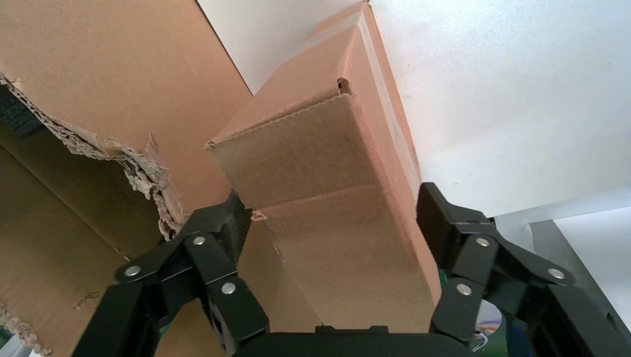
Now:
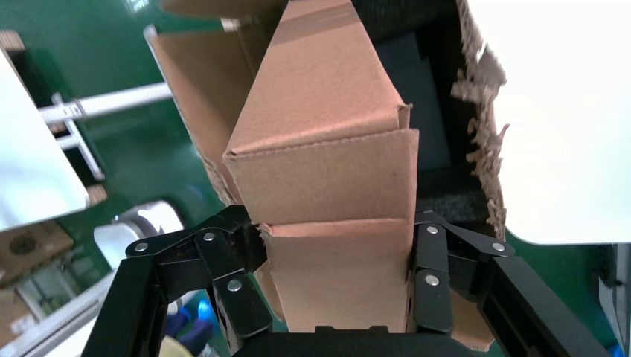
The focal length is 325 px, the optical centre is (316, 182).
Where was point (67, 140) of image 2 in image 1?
out of view
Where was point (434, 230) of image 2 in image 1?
on the gripper
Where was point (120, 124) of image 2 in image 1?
out of view
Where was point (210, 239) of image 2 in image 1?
on the gripper
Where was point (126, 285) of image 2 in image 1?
on the gripper
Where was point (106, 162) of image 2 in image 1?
out of view
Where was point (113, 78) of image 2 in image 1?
out of view
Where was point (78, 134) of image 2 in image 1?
out of view
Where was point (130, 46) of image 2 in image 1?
out of view
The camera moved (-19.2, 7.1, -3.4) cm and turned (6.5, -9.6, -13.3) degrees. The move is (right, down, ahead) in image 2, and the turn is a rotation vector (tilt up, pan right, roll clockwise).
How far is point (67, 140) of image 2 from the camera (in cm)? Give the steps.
Match in image 1: out of view, so can't triangulate
Depth: about 200.7 cm
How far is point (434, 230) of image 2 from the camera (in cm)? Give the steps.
Match in image 1: it moves with the camera, so can't triangulate
Depth: about 12.6 cm
